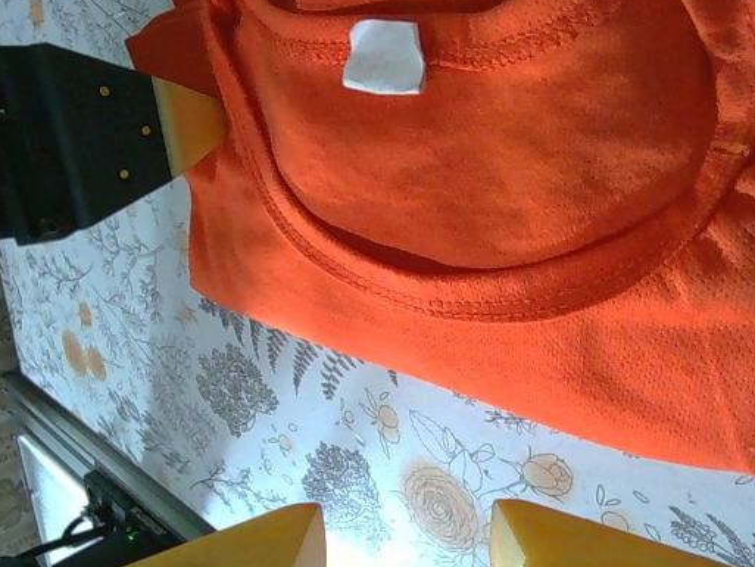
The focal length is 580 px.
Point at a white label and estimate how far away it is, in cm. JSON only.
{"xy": [386, 61], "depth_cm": 14.3}
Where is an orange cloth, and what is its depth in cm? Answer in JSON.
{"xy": [562, 236], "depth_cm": 13.5}
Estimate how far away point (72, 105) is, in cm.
18.3
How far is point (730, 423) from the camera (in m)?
0.131
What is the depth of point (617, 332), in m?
0.136
